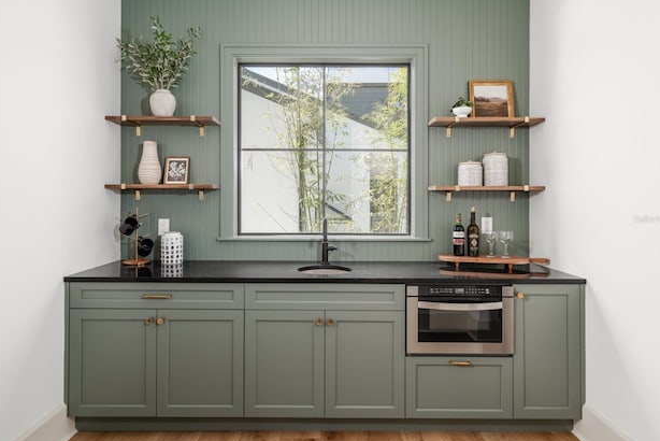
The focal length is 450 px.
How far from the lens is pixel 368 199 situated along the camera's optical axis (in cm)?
368

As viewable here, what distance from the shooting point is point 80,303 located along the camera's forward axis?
257 centimetres

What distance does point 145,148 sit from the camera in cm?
314

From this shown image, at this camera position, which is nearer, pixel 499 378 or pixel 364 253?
pixel 499 378

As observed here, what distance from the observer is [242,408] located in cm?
260

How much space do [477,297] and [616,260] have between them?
0.71m

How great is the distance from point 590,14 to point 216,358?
284cm

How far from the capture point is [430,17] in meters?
3.25

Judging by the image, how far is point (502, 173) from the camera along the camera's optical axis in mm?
3106

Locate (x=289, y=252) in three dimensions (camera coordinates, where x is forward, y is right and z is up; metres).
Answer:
(3.29, -0.29, -0.23)

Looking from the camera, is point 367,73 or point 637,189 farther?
point 367,73

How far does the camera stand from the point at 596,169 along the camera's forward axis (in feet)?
8.08

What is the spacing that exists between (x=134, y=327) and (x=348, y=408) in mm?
1304

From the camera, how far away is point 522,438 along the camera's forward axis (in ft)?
8.54

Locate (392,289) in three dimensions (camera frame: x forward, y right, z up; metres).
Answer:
(2.59, 0.36, -0.40)

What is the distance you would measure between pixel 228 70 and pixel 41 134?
52.4 inches

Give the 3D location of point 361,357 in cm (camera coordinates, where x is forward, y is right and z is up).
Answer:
(260, 18, -78)

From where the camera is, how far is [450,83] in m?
3.25

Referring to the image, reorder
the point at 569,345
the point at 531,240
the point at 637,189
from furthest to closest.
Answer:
the point at 531,240
the point at 569,345
the point at 637,189

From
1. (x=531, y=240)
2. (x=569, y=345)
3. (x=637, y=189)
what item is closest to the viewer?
(x=637, y=189)

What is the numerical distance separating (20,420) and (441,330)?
2.21 metres

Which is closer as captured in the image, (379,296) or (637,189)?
(637,189)

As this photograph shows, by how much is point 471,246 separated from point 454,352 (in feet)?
2.65
